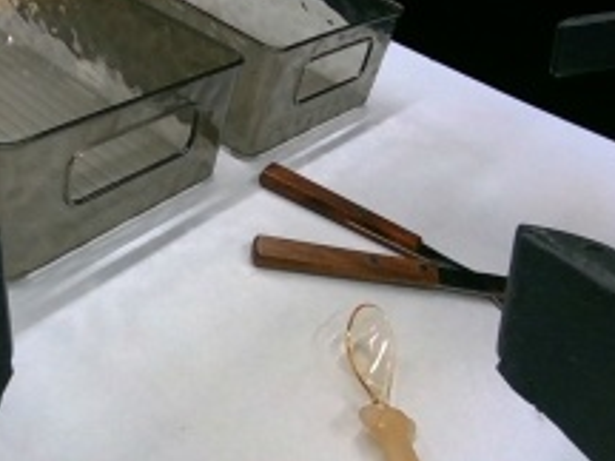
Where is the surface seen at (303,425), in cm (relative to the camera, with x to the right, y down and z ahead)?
(-0.3, 7.8, 25.4)

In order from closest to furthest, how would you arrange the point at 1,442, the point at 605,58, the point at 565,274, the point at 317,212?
the point at 565,274 < the point at 1,442 < the point at 605,58 < the point at 317,212

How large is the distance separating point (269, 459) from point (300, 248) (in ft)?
0.378

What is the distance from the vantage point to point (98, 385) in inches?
9.35

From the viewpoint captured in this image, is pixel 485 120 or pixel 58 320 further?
pixel 485 120

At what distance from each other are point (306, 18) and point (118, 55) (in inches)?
6.93

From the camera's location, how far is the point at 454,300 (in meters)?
0.341

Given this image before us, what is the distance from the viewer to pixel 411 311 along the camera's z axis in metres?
0.324

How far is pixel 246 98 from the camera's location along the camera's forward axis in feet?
1.186

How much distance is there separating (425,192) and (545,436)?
0.174 metres

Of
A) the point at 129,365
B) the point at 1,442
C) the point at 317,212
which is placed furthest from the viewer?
the point at 317,212

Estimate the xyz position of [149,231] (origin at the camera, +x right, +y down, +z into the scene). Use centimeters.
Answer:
(-8.2, 0.1, 31.3)

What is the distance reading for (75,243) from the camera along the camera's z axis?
283mm

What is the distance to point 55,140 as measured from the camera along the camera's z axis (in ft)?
0.757

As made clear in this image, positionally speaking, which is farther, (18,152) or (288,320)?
(288,320)

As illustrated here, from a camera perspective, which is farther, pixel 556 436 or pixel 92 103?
pixel 92 103

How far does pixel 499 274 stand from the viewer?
0.370m

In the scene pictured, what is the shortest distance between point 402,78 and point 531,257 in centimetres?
47.4

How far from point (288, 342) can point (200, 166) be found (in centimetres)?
11.6

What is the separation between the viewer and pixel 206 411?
0.244m

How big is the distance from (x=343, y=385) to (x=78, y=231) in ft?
0.456

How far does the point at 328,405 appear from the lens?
0.265 metres

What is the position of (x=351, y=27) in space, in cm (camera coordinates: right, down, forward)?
(2.6, -12.8, 39.2)
